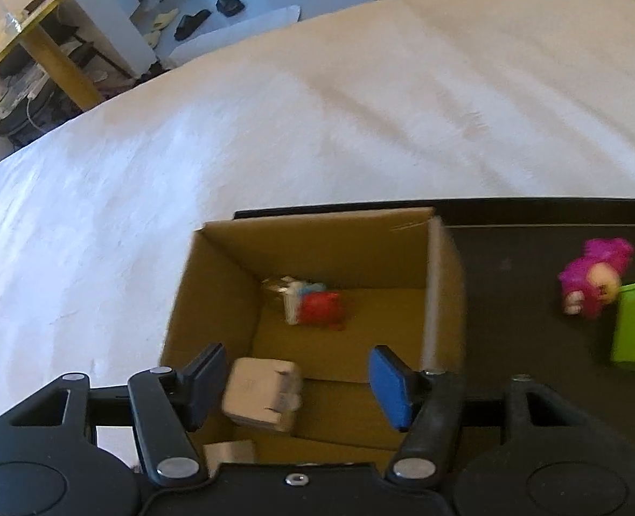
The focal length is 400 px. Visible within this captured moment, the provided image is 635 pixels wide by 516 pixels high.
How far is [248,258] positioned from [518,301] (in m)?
0.195

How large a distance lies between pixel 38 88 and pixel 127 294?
132.9cm

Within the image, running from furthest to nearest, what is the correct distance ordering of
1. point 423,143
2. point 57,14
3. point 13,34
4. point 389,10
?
point 57,14 → point 13,34 → point 389,10 → point 423,143

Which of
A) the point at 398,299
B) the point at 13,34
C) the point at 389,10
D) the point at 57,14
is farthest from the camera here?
the point at 57,14

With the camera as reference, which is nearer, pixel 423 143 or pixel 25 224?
pixel 423 143

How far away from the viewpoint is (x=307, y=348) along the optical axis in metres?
0.289

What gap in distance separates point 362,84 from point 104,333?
0.402m

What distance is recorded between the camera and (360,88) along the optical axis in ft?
1.418

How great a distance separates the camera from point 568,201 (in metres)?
0.245

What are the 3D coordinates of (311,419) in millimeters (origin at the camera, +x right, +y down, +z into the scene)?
(-4, 113, 264)

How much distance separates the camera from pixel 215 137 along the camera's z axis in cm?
48.2

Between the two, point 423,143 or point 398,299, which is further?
point 423,143

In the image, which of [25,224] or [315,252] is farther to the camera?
[25,224]

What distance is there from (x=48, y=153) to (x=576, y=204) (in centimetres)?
91.3

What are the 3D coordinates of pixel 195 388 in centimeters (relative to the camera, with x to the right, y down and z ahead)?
(-3.1, 3.4, 9.5)

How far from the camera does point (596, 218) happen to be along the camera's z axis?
0.250 meters

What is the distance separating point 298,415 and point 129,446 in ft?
0.560

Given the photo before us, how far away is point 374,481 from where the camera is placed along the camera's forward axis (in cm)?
5.5

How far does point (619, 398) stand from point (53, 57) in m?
1.292

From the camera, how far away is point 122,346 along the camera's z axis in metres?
0.364

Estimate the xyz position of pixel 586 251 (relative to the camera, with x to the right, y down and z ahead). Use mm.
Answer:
(199, -4, 247)

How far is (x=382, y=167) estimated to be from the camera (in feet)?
1.205

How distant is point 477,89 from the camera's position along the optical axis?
374 mm
